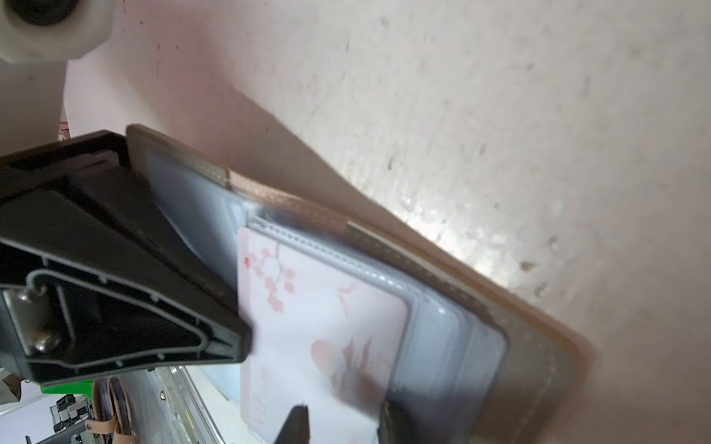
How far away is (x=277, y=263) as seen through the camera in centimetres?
9.8

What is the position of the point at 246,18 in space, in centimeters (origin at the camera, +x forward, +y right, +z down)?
(10.9, -3.5, -6.1)

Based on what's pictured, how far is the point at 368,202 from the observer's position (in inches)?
3.60

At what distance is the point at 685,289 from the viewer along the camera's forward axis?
0.169 feet

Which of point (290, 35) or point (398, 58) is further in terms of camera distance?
point (290, 35)

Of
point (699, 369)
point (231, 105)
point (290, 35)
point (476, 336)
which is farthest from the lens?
point (231, 105)

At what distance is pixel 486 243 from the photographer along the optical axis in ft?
0.234

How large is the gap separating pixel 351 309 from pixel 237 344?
47 millimetres

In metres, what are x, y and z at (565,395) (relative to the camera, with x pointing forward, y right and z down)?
(0.066, 0.040, 0.032)

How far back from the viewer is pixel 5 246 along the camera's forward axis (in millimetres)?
94

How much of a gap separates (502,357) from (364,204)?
0.155ft

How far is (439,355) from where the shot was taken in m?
0.078

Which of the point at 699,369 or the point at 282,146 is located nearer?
the point at 699,369

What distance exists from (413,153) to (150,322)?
112 mm

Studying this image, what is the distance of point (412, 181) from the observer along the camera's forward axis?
0.262 feet

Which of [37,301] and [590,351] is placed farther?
[37,301]

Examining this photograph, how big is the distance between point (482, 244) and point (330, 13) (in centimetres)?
6.3

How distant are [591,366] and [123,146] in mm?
180

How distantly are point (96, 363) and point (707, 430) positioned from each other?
0.518 feet

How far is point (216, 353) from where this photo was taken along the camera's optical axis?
115 millimetres

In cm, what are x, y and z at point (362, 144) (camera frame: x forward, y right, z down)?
(8.7, 0.2, -1.9)

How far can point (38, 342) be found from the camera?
109 millimetres

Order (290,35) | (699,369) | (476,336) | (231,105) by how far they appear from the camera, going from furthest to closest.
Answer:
(231,105), (290,35), (476,336), (699,369)
